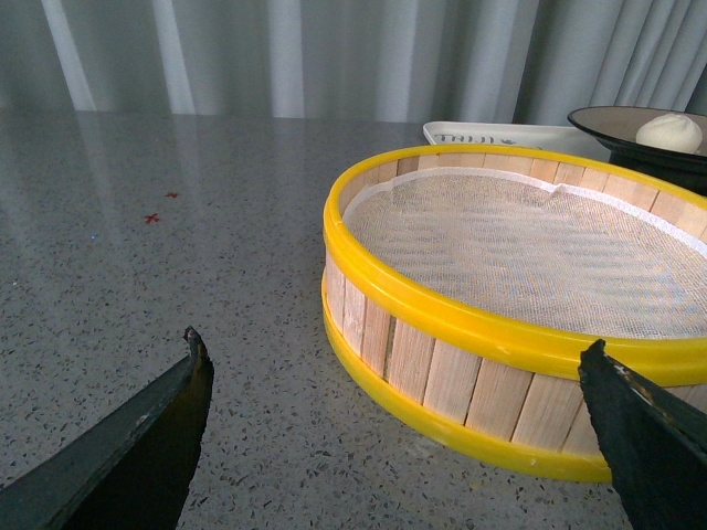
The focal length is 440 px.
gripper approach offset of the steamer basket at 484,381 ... 4.1 cm.
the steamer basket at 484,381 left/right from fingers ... Right by 3.9 cm.
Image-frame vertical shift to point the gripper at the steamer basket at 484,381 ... Down.
